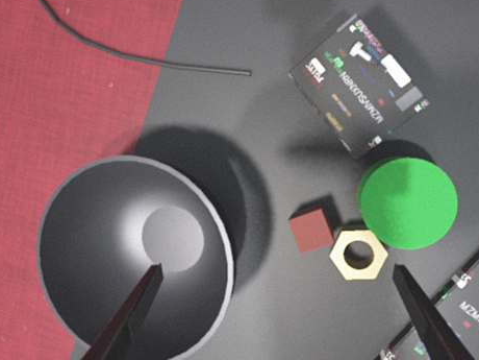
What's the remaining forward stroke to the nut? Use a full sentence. The approach depth from the fingertips to the nut is about 7.9 cm.
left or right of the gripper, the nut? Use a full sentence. With the gripper as reference, the nut sits to the right.
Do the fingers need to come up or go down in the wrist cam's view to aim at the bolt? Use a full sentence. Per the wrist feed, pointing the jaws at the bolt needs a move up.
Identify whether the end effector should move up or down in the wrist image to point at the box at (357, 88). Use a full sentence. Seen from the hand camera, aiming at the box at (357, 88) calls for a shift up.
